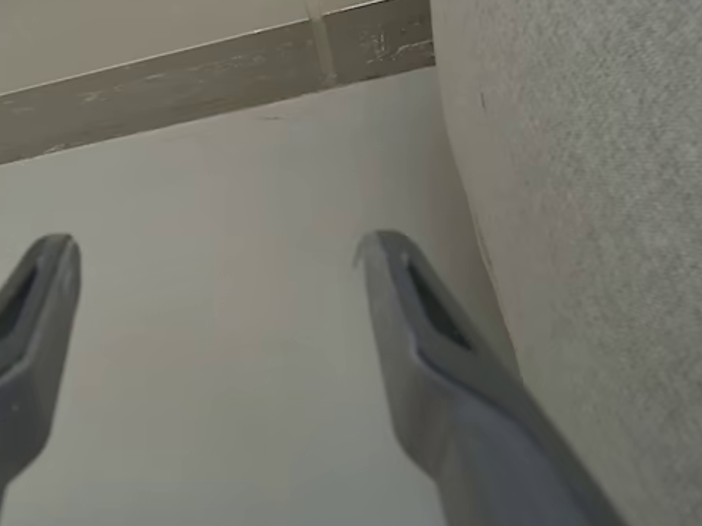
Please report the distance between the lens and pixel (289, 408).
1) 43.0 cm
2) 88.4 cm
1

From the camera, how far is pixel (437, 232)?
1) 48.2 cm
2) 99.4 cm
1

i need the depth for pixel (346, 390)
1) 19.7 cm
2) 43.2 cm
2

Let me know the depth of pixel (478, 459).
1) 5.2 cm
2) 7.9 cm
2

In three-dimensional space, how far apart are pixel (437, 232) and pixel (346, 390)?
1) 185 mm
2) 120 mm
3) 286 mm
2

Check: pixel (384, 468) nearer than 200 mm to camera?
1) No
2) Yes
1

